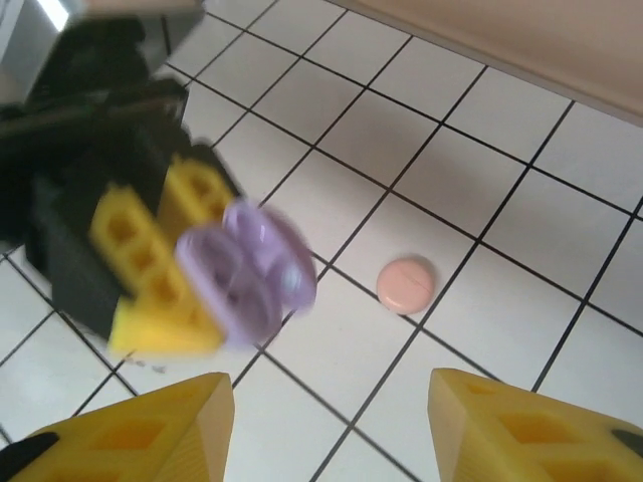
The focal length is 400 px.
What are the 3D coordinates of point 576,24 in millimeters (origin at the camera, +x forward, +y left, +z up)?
(390, -253, 219)

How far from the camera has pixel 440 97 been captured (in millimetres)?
442

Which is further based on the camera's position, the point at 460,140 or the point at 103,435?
the point at 460,140

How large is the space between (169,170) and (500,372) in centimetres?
29.9

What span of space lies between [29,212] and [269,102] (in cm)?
37.4

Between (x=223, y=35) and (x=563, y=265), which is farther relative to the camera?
(x=223, y=35)

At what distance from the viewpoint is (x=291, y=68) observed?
0.491 m

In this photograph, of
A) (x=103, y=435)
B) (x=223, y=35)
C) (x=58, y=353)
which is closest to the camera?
(x=103, y=435)

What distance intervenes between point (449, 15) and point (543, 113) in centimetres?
16.7

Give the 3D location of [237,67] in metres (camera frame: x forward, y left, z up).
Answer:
(0.504, 0.107, 0.227)

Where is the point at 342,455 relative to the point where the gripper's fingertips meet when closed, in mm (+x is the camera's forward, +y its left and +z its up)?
(220, -14, -132)

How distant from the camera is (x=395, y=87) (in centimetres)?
45.7

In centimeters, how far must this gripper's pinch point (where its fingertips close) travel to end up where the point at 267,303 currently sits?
5.9

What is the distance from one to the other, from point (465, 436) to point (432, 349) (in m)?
0.280

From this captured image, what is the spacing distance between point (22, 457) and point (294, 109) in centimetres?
44.7

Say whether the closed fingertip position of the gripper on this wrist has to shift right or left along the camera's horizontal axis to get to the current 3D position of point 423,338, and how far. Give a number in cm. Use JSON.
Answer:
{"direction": "right", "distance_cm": 8.6}

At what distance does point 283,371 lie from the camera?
34.5 centimetres

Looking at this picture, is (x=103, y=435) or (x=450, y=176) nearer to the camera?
(x=103, y=435)

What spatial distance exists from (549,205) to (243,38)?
1.398 feet

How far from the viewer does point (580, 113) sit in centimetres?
40.9

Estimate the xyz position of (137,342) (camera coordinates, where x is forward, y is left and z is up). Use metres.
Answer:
(0.132, 0.062, -0.033)

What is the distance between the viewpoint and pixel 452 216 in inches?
15.07

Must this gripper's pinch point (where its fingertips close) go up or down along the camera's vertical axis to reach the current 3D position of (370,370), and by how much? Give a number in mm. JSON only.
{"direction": "down", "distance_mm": 72}

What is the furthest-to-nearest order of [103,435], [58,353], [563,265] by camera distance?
[58,353]
[563,265]
[103,435]

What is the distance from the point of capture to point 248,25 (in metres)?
0.535

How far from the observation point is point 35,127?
12.2 cm

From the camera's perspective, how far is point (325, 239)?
0.391 meters
